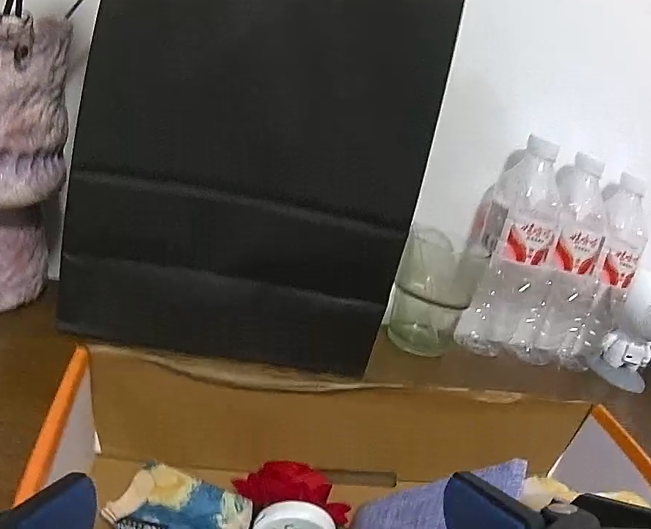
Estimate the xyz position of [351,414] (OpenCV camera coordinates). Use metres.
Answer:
(0.015, 0.084, 0.301)

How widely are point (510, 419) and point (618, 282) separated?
30.0cm

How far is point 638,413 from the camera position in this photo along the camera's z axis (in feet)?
1.693

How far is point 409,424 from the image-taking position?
31.1 cm

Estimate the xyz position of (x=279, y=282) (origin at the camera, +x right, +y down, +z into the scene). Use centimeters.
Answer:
(-3.5, 1.4, 41.6)

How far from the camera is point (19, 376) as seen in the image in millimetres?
331

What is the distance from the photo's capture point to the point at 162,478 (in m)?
0.244

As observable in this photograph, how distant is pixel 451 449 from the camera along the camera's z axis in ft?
1.068

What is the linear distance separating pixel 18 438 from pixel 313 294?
237mm

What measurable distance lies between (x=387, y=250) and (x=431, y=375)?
0.141 metres

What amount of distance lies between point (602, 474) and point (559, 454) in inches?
1.66

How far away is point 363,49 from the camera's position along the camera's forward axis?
0.369 m

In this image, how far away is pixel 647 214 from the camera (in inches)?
22.78

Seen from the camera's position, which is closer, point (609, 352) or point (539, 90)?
point (539, 90)

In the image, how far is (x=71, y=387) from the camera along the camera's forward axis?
8.77 inches

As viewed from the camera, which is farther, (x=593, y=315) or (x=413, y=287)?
(x=593, y=315)

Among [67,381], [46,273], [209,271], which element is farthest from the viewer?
[46,273]
